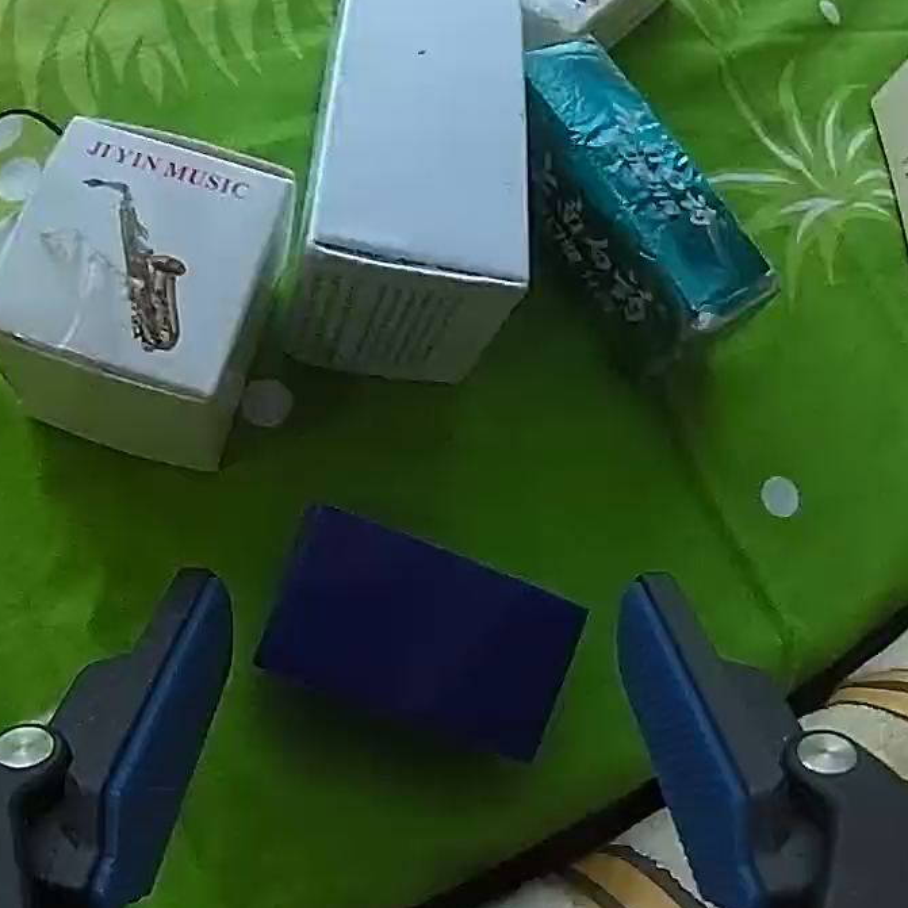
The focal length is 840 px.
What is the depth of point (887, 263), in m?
0.205
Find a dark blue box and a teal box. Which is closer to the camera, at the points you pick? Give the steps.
Dark blue box: at (393, 625), depth ≈ 12.3 cm
Teal box: at (625, 217), depth ≈ 15.5 cm
Depths: 12.3 < 15.5
Closer to the camera: dark blue box
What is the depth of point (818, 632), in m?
0.161
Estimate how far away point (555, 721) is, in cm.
14.4
